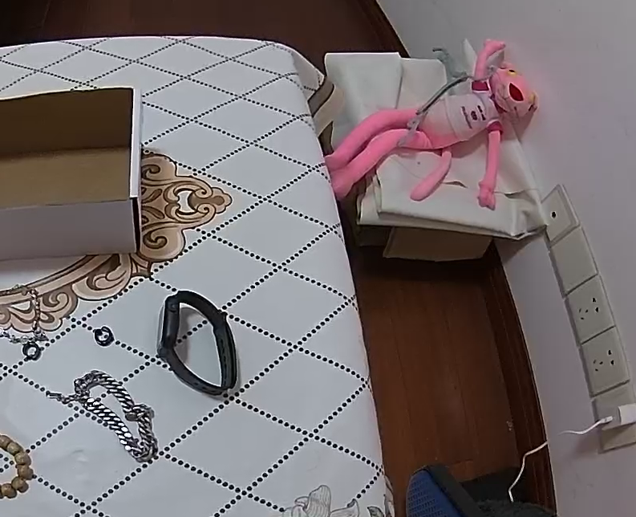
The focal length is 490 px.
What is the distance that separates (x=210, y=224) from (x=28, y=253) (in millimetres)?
149

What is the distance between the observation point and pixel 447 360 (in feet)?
2.99

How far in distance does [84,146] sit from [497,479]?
84.8cm

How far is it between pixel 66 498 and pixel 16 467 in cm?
4.2

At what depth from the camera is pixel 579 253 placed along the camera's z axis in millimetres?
753

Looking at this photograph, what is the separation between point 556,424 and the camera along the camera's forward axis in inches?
30.87

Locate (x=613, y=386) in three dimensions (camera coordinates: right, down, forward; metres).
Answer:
(0.482, 0.175, 0.665)

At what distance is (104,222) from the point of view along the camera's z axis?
1.065ft

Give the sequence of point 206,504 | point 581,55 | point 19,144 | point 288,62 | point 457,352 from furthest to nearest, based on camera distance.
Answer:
point 457,352, point 581,55, point 288,62, point 19,144, point 206,504

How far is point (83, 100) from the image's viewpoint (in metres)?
0.36

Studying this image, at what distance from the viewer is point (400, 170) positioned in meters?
0.85

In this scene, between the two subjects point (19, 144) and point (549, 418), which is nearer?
point (19, 144)

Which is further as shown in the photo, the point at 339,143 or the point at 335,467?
the point at 339,143

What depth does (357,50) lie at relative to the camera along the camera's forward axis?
4.493ft

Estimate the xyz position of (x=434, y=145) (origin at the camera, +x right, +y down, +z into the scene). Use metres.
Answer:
(0.227, -0.215, 0.913)

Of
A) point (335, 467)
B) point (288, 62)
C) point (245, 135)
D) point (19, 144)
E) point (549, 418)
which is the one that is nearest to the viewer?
point (335, 467)

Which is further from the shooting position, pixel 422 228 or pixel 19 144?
pixel 422 228

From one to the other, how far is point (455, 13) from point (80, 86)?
89.9 cm

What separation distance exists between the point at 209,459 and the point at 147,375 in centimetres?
7.4

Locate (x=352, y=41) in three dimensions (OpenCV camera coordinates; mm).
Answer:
(131, -648, 1389)

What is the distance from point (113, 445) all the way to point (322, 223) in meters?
0.25

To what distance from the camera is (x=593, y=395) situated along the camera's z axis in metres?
0.71

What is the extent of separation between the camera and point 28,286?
32.8 cm
